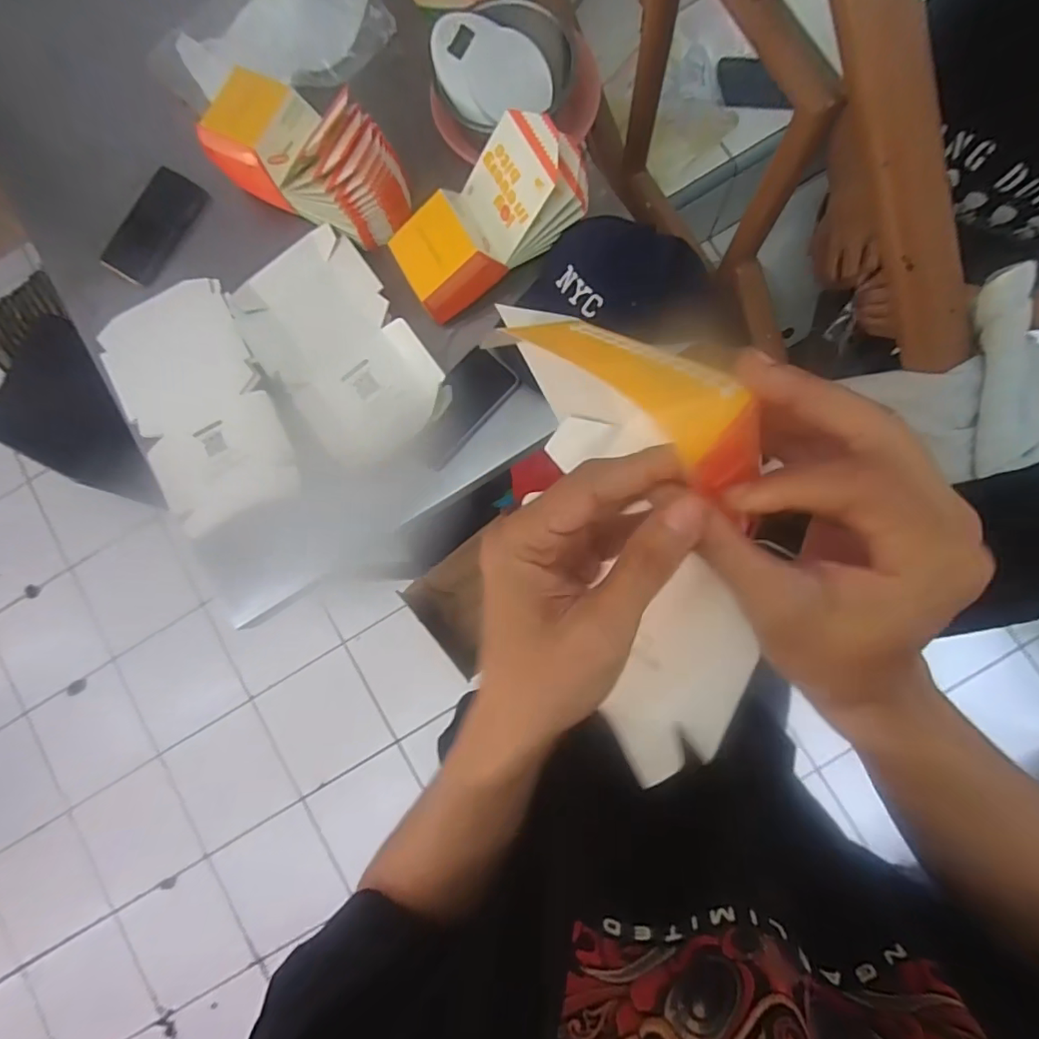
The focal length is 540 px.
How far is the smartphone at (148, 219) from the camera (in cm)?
73.7
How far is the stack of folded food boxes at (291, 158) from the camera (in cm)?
65.4
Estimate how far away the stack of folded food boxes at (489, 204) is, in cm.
61.5
